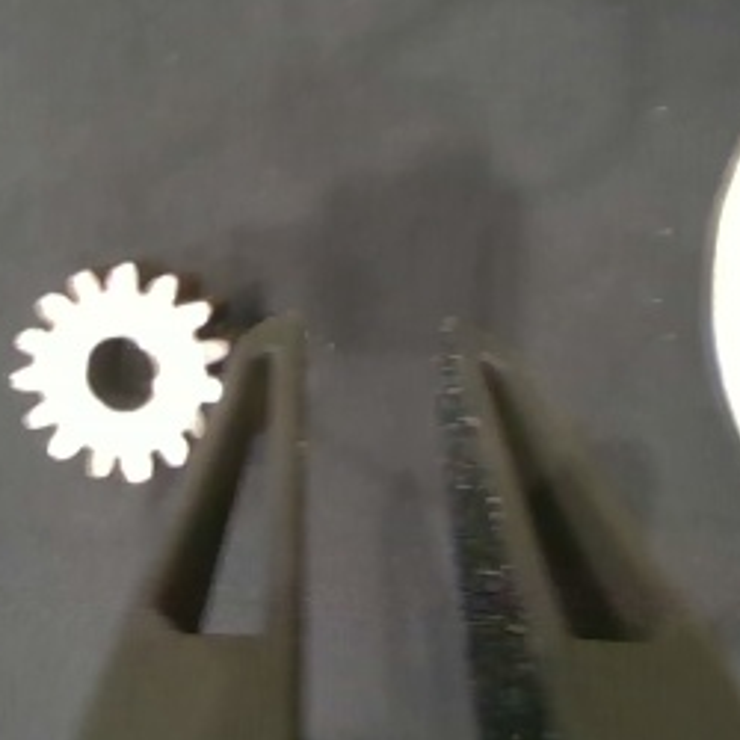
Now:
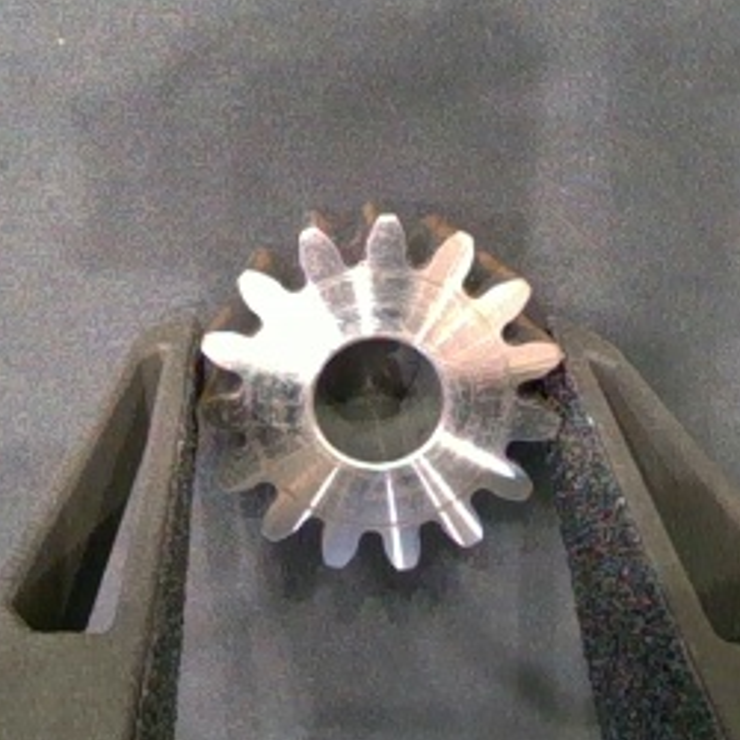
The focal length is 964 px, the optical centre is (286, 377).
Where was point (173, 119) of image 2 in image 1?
[19, 233]
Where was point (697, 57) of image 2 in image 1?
[306, 83]
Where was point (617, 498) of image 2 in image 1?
on the gripper
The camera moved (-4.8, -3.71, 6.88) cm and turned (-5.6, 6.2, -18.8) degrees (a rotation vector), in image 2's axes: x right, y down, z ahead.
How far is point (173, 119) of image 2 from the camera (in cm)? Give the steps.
In image 1: (19, 233)
Lens distortion: small
Without the rotation = (19, 233) rotated by (5.6, -6.2, 18.8) degrees = (-22, 28)
Disparity in x = -22 - 173 = -195 px
Pixels from centre = -22 - 286 = -308 px
Depth = (focal length · move right - pixels from centre · move ahead) / disparity = (964 · (-4.8) - (-308) · 6.88) / (-195) = (-4627.2 - (-2119.04)) / (-195) = -2508.16 / (-195) = 12.9 cm
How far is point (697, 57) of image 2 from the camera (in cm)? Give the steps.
In image 1: (306, 83)
Lens distortion: small
Without the rotation = (306, 83) rotated by (5.6, -6.2, 18.8) degrees = (315, -15)
Disparity in x = 315 - 697 = -382 px
Pixels from centre = 315 - 286 = 29 px
Depth = (focal length · move right - pixels from centre · move ahead) / disparity = (964 · (-4.8) - 29 · 6.88) / (-382) = (-4627.2 - 199.52) / (-382) = -4826.72 / (-382) = 12.6 cm
